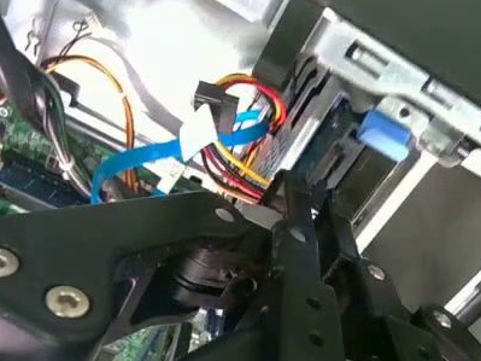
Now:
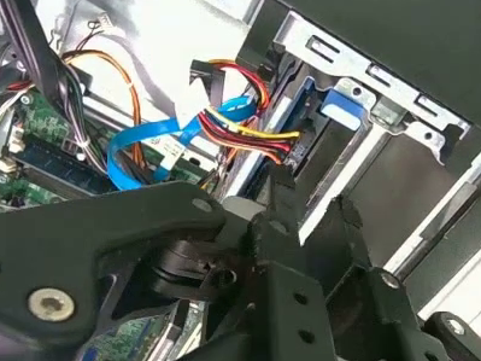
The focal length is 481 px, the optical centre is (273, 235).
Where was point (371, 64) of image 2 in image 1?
[429, 79]
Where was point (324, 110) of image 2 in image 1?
[362, 137]
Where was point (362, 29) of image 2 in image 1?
[421, 35]
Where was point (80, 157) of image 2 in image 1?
[65, 177]
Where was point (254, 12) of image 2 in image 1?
[278, 12]
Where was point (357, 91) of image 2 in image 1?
[404, 112]
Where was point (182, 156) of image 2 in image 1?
[182, 174]
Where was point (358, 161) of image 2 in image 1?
[400, 197]
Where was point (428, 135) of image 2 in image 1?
out of view
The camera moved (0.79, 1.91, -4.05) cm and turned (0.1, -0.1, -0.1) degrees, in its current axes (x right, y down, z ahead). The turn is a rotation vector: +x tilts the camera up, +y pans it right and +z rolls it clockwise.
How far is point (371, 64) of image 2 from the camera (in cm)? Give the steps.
Match in image 1: (429, 79)
Lens distortion: small
Without the rotation = (429, 79) rotated by (-0.1, 0.1, 0.1) degrees = (430, 80)
Parallax in x = 430 - 371 = 59 px
Pixels from centre = 430 - 273 = 157 px
Depth = (focal length × move right - pixels from centre × move ahead) / parallax = (481 × 0.79 - 157 × (-4.05)) / 59 = (379.99 - (-635.85)) / 59 = 1015.84 / 59 = 17.2 cm
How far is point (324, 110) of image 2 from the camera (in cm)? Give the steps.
Match in image 1: (362, 137)
Lens distortion: small
Without the rotation = (362, 137) rotated by (-0.1, 0.1, 0.1) degrees = (363, 138)
Parallax in x = 363 - 324 = 39 px
Pixels from centre = 363 - 273 = 90 px
Depth = (focal length × move right - pixels from centre × move ahead) / parallax = (481 × 0.79 - 90 × (-4.05)) / 39 = (379.99 - (-364.5)) / 39 = 744.49 / 39 = 19.1 cm
